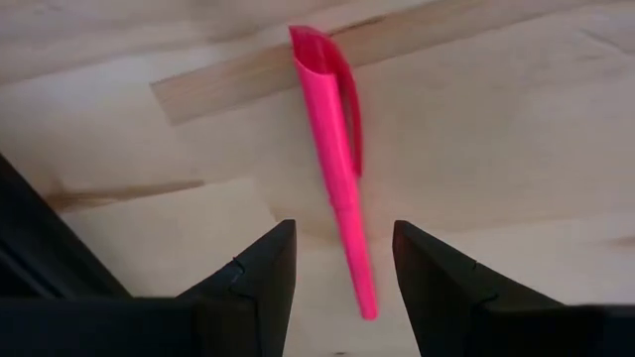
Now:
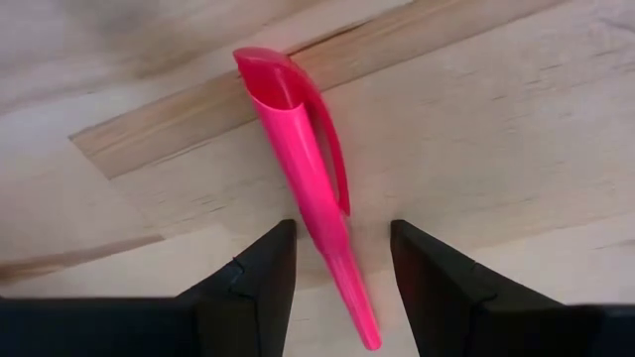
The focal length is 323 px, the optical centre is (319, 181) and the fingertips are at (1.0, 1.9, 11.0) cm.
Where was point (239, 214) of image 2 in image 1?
[271, 169]
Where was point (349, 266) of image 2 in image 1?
[357, 234]
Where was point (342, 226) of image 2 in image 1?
[354, 193]
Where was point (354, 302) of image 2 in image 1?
[358, 274]
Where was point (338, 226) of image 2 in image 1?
[351, 193]
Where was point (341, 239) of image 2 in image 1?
[352, 206]
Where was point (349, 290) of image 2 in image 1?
[354, 260]
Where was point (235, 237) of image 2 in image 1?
[265, 190]
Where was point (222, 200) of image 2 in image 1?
[258, 155]
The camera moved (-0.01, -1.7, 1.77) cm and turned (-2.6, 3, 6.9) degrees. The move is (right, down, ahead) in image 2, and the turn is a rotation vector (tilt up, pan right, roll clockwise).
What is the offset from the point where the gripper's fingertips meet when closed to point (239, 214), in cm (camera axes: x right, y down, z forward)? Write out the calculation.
Same point in image 1: (271, 169)
Lens distortion: small
Corrected for the turn = (271, 169) rotated by (2.6, -3, -6.9) degrees = (251, 161)
Shift in y = 161 − 214 = -53 px
Pixels from centre = 161 − 181 = -20 px
Depth = (focal length × move down − pixels from centre × move ahead) / shift = (323 × (-1.7) − (-20) × 1.77) / (-53) = (-549.1 − (-35.4)) / (-53) = -513.7 / (-53) = 9.7 cm
Right of the camera = (x − centre x) × depth / focal length = (239 − 319) × 9.7 / 323 = -2.4 cm
Down from the camera = (y − centre y) × depth / focal length = (214 − 181) × 9.7 / 323 = 1.0 cm
From the fingertips = (right, down, depth) − fingertips = (-2.4, 1.0, 9.7) − (1.0, 1.9, 11.0) = (-3.4, -0.9, -1.3) cm
Would the fingertips close on that exact spot? maybe
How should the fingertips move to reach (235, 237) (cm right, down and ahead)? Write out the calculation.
Same point in image 1: (265, 190)
Lens distortion: small
Corrected for the turn = (265, 190) rotated by (2.6, -3, -6.9) degrees = (248, 183)
Shift in y = 183 − 237 = -54 px
Pixels from centre = 183 − 181 = 2 px
Depth = (focal length × move down − pixels from centre × move ahead) / shift = (323 × (-1.7) − 2 × 1.77) / (-54) = (-549.1 − 3.54) / (-54) = -552.64 / (-54) = 10.2 cm
Right of the camera = (x − centre x) × depth / focal length = (235 − 319) × 10.2 / 323 = -2.7 cm
Down from the camera = (y − centre y) × depth / focal length = (237 − 181) × 10.2 / 323 = 1.8 cm
From the fingertips = (right, down, depth) − fingertips = (-2.7, 1.8, 10.2) − (1.0, 1.9, 11.0) = (-3.7, -0.1, -0.8) cm
Would the fingertips close on that exact spot? maybe
